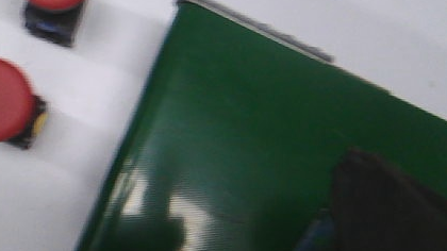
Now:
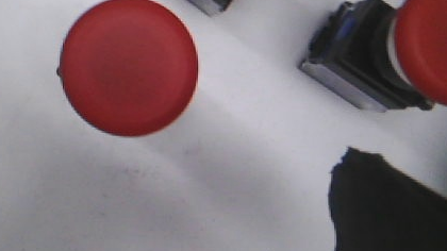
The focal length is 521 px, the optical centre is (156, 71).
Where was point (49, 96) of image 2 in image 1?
out of view
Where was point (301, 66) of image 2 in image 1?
out of view
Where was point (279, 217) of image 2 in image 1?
out of view
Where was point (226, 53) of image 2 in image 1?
out of view
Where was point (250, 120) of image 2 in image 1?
out of view
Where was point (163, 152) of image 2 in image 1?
out of view
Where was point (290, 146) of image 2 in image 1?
out of view
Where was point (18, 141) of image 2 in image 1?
out of view
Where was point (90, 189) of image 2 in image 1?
out of view
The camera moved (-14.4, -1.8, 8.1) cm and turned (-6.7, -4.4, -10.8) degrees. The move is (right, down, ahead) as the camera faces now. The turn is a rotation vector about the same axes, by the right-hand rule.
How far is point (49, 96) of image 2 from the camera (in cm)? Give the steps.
Same point in image 1: out of view, so can't triangulate
Depth ≈ 21.3 cm
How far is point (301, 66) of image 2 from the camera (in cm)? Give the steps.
Same point in image 1: out of view, so can't triangulate
Depth ≈ 21.7 cm
